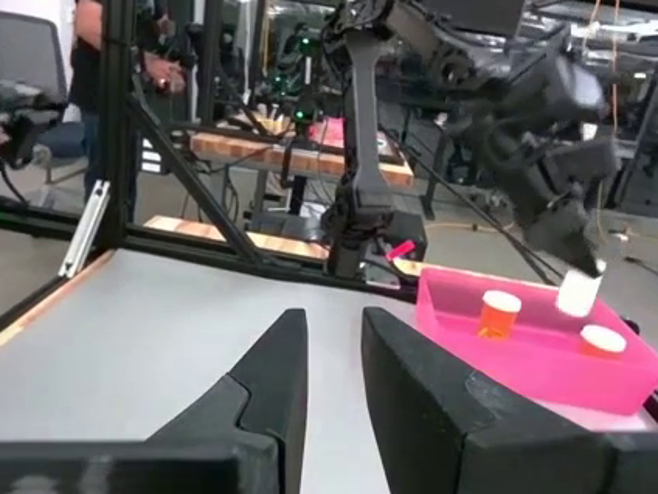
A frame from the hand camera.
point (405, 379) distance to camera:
3 in
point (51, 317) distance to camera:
25 in
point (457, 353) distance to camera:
24 in
